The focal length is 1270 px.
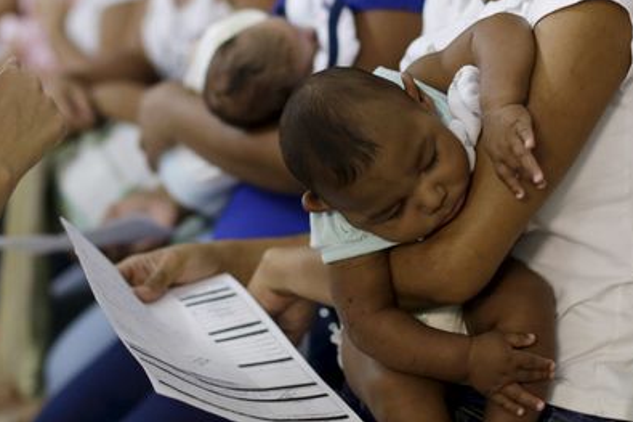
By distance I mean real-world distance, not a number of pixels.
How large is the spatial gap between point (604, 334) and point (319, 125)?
16.9 inches

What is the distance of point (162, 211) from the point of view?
8.65 ft

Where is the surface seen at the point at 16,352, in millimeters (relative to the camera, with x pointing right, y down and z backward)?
(-783, 369, -3313)

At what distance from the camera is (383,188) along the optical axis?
56.7 inches

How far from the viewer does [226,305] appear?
5.80 feet

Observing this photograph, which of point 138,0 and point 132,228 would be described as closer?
point 132,228

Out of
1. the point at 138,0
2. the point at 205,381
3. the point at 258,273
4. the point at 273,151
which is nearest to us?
the point at 205,381

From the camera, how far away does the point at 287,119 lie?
1505 millimetres

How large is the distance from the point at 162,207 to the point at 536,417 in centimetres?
128

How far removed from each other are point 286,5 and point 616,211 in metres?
0.89

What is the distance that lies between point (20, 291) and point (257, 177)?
124 cm

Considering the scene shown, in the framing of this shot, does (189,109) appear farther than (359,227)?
Yes

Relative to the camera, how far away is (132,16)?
3.19m

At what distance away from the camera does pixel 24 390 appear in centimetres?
336

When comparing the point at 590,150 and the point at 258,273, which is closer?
the point at 590,150

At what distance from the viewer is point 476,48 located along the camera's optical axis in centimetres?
148

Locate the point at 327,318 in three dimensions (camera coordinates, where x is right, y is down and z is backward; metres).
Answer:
(0.02, 0.16, -1.90)

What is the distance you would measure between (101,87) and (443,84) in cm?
157

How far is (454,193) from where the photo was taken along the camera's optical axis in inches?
57.6

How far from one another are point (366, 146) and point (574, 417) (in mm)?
425

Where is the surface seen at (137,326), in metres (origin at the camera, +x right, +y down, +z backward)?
(-0.22, 0.14, -1.56)

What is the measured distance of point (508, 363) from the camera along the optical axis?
150cm

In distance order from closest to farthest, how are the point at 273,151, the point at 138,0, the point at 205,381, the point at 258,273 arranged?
the point at 205,381 → the point at 258,273 → the point at 273,151 → the point at 138,0
